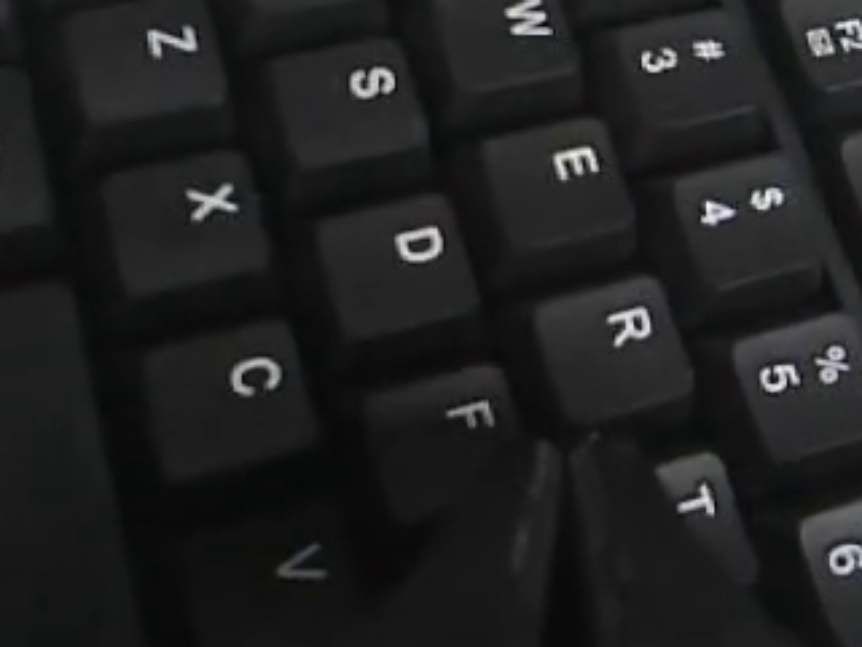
(1) From the fingertips, how far forward (along the gripper axis) is the keyboard at (x=229, y=46)?
Solution: Depth-wise, along the approach, the keyboard at (x=229, y=46) lies in front of the fingers by 0.04 m.
(2) Tell me whether the keyboard at (x=229, y=46) sits left of the fingers.
Solution: yes
(3) For the tool to point directly at the keyboard at (x=229, y=46), does it move up or down in the camera picture?
Solution: From the wrist cam's viewpoint, getting the tool on the keyboard at (x=229, y=46) means going up.
